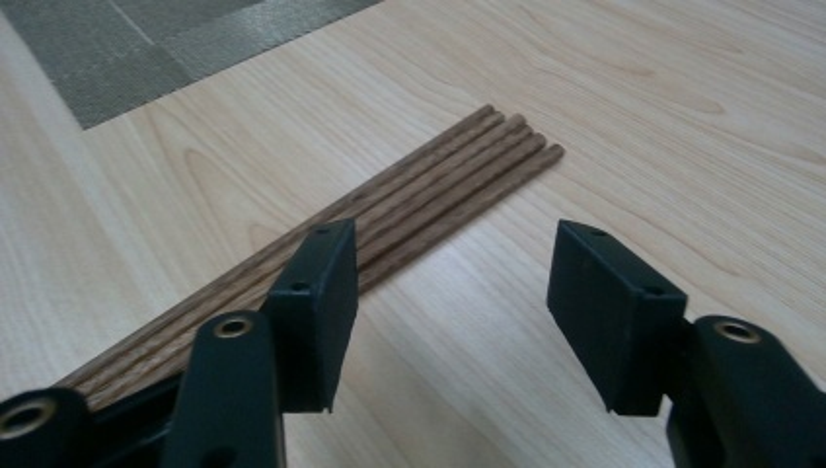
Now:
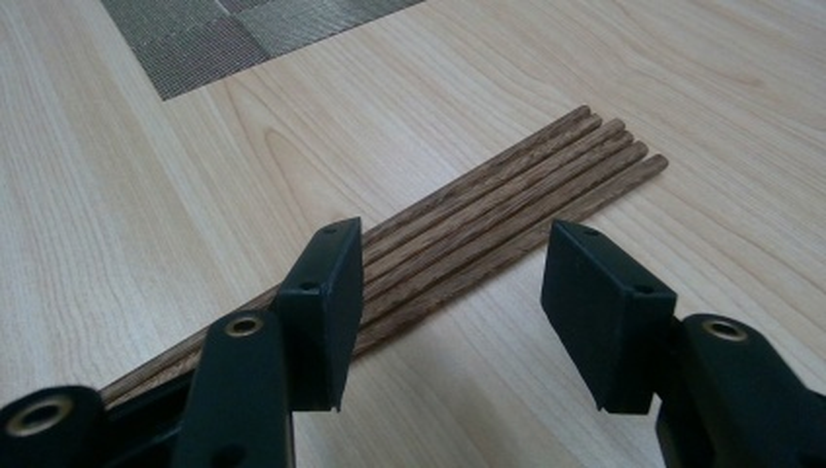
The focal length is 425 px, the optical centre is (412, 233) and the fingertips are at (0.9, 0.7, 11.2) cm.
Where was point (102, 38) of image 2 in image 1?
[22, 73]
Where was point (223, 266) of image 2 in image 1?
[141, 282]
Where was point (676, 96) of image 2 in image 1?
[576, 90]
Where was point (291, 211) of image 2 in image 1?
[209, 225]
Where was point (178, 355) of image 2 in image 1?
[91, 371]
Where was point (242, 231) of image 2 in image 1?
[161, 247]
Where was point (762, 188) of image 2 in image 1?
[651, 167]
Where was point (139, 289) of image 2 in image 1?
[56, 312]
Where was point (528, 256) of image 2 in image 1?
[434, 248]
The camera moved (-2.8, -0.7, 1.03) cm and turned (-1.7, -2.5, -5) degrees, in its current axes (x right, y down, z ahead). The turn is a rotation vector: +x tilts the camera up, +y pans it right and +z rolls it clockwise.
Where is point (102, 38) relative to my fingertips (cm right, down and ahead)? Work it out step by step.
Same point in image 1: (22, 73)
Lens distortion: small
Corrected for the turn = (22, 73) rotated by (1.7, 2.5, 5) degrees = (66, 33)
Disparity in x = 66 - 102 = -36 px
Pixels from centre = 66 - 412 = -346 px
Depth = (focal length × move right - pixels from centre × move ahead) / disparity = (425 × (-2.8) - (-346) × 1.03) / (-36) = (-1190 - (-356.38)) / (-36) = -833.62 / (-36) = 23.2 cm
Right of the camera ≈ -17.1 cm
Down from the camera ≈ -10.8 cm
Offset = (right, down, depth) - fingertips = (-17.1, -10.8, 23.2) - (0.9, 0.7, 11.2) = (-18.0, -11.5, 12.0) cm
If I closed now, would that point be between the fingertips? no
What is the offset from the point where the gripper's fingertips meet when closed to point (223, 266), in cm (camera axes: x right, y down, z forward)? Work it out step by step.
Same point in image 1: (141, 282)
Lens distortion: small
Corrected for the turn = (141, 282) rotated by (1.7, 2.5, 5) degrees = (164, 246)
Disparity in x = 164 - 223 = -59 px
Pixels from centre = 164 - 412 = -248 px
Depth = (focal length × move right - pixels from centre × move ahead) / disparity = (425 × (-2.8) - (-248) × 1.03) / (-59) = (-1190 - (-255.44)) / (-59) = -934.56 / (-59) = 15.8 cm
Right of the camera = (x - centre x) × depth / focal length = (223 - 412) × 15.8 / 425 = -7.0 cm
Down from the camera = (y - centre y) × depth / focal length = (266 - 233) × 15.8 / 425 = 1.2 cm
Offset = (right, down, depth) - fingertips = (-7.0, 1.2, 15.8) - (0.9, 0.7, 11.2) = (-7.9, 0.5, 4.6) cm
If I closed now, would that point be between the fingertips? no
